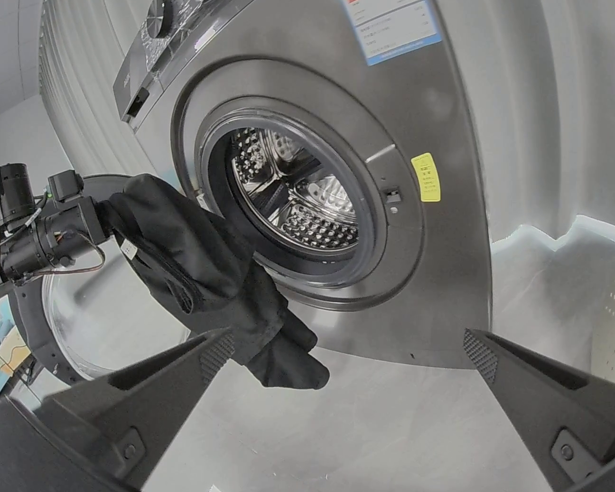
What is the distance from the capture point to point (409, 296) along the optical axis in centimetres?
36.0

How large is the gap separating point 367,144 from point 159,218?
0.796 feet

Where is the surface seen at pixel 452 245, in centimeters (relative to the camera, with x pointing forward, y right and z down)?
(25.9, 16.9, 0.3)

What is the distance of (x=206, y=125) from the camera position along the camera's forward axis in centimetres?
33.8

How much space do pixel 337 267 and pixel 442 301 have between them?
0.191 m

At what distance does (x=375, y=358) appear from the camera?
591 mm

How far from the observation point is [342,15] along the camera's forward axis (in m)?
0.152

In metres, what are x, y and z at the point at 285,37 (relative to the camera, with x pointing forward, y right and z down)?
(0.187, -0.028, -0.199)

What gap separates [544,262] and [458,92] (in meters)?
0.676

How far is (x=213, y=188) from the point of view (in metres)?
0.440

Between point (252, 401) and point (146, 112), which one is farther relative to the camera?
point (252, 401)

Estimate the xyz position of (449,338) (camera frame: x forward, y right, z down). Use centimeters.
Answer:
(39.2, 24.8, 17.7)

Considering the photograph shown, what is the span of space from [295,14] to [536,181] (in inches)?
28.12

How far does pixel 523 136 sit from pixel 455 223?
19.18 inches

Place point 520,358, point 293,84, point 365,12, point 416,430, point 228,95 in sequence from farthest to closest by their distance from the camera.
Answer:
point 416,430
point 228,95
point 293,84
point 365,12
point 520,358

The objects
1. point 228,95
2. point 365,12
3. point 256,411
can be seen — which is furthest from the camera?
point 256,411

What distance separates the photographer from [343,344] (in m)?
0.607

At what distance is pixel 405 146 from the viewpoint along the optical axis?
21.1cm

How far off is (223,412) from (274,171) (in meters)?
0.759

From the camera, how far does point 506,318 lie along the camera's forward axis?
48.4 centimetres

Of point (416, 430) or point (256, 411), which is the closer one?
point (416, 430)

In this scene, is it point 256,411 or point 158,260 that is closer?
point 158,260

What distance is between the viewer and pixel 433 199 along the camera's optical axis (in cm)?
23.3
